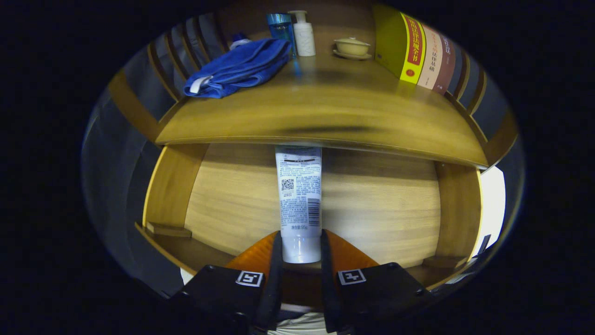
**Question:** Between the countertop near (325, 116) and the surface at (266, 266), which is nearer the lens?
[1] the surface at (266, 266)
[2] the countertop near (325, 116)
**Answer:** [1]

**Question:** distance camera the white tube near (298, 195)
[1] 6.9 centimeters
[2] 26.1 centimeters
[3] 13.5 centimeters
[4] 50.8 centimeters
**Answer:** [3]

**Question:** what is distance between the folded blue towel near (239, 67) and the countertop near (325, 116)
[1] 33.4 centimeters
[2] 15.8 centimeters
**Answer:** [2]

**Question:** What is the depth value of the folded blue towel near (239, 67)?
[1] 4.2 centimeters
[2] 8.1 centimeters
[3] 29.0 centimeters
[4] 15.3 centimeters
**Answer:** [4]

**Question:** Tell me how far into the scene the surface at (296, 211) sits, measured from the camera.
[1] 21.5 centimeters
[2] 7.9 centimeters
[3] 13.0 centimeters
[4] 4.8 centimeters
**Answer:** [3]

**Question:** Hey, which is nearer the camera, the surface at (322, 243) or the surface at (321, 79)?
[1] the surface at (322, 243)
[2] the surface at (321, 79)
**Answer:** [1]

**Question:** What's nearer the camera in this picture, the surface at (217, 121) or the surface at (281, 241)?
[1] the surface at (281, 241)
[2] the surface at (217, 121)
**Answer:** [1]

**Question:** From where this photo was taken, how far away is the surface at (294, 172)?
[1] 52.0 centimeters
[2] 27.1 centimeters
[3] 14.1 centimeters
[4] 99.9 centimeters
**Answer:** [3]

